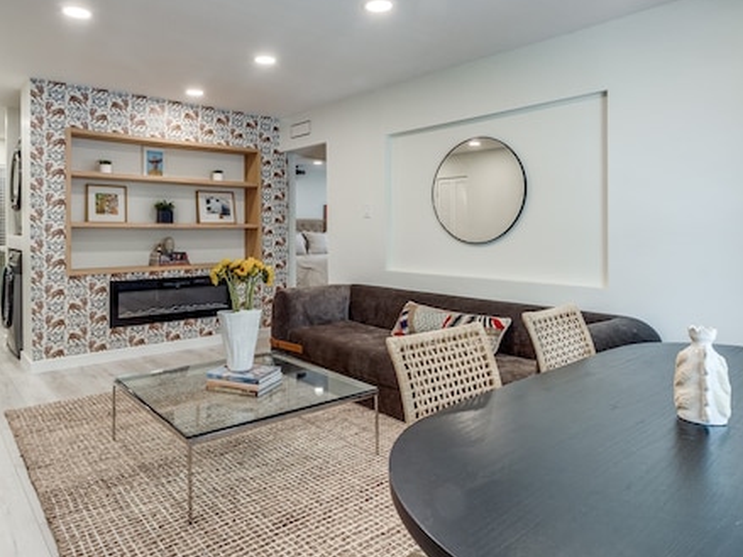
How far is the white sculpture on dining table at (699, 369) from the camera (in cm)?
119.0
